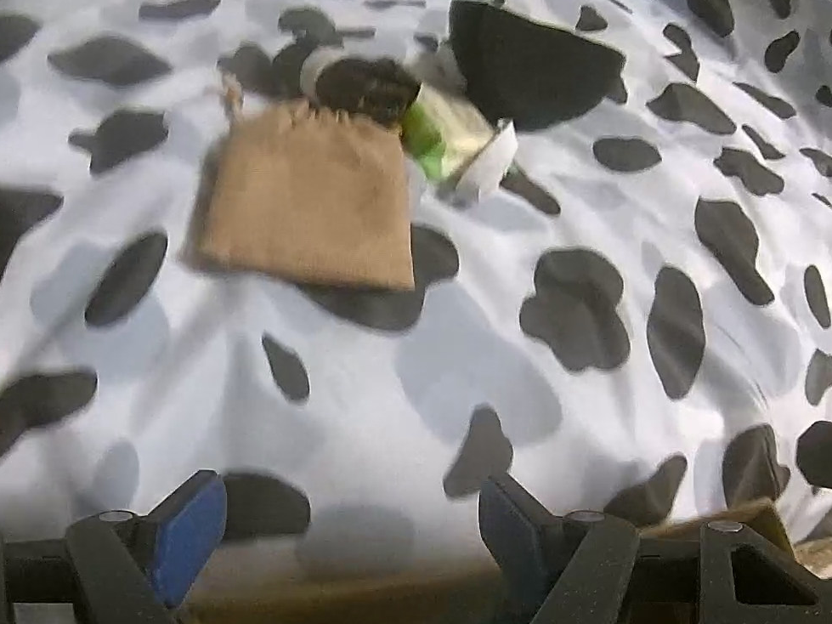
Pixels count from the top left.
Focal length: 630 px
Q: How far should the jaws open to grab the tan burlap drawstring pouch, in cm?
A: To fit around the tan burlap drawstring pouch, the fingers should spread 9.3 centimetres.
